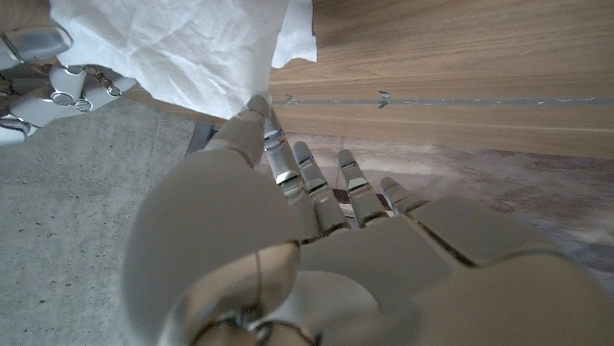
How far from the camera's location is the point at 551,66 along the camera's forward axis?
18.6 centimetres

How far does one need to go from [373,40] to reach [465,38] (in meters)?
0.072

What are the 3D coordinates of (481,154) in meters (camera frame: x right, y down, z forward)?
(0.395, -0.050, 0.471)

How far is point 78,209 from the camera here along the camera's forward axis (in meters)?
0.646

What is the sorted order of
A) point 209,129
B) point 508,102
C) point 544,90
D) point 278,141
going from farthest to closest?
point 209,129, point 508,102, point 544,90, point 278,141

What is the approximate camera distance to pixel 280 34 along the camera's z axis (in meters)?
0.202

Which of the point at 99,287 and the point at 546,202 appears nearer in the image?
the point at 546,202

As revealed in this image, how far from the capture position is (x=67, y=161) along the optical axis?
61.1 cm

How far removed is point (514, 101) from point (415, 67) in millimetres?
136

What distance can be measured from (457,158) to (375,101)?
0.981ft

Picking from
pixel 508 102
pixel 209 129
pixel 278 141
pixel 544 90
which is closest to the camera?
pixel 278 141

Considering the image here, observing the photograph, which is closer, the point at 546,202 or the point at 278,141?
the point at 278,141

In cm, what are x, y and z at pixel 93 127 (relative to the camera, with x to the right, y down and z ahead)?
(-63.4, -14.3, 64.8)

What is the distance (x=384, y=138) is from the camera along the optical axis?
0.553 m

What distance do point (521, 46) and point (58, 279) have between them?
42.28 inches

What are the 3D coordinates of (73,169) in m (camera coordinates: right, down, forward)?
(-0.669, -0.024, 0.624)

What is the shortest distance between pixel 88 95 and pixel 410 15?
0.318m

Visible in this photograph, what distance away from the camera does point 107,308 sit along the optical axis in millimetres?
754

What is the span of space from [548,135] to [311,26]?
15.72 inches

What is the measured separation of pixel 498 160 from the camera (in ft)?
1.494

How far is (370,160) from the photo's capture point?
0.587 metres

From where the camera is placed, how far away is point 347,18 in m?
0.176

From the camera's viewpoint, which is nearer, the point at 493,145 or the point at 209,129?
the point at 493,145
